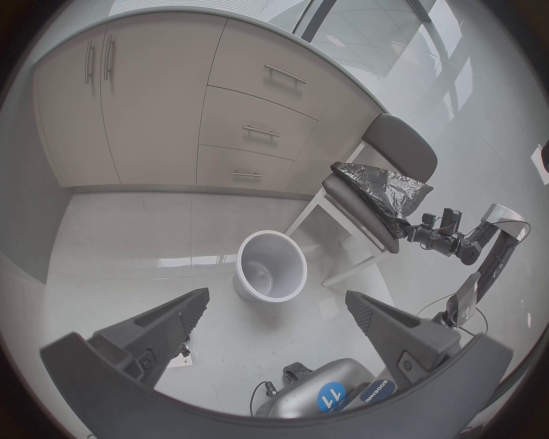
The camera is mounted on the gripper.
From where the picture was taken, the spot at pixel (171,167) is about 53 cm away.
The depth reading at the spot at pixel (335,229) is 107 cm.
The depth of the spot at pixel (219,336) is 44 cm.
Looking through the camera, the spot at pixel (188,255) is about 57 cm away.
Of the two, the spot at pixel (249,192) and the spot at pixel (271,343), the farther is the spot at pixel (249,192).
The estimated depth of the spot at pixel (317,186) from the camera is 93 cm.
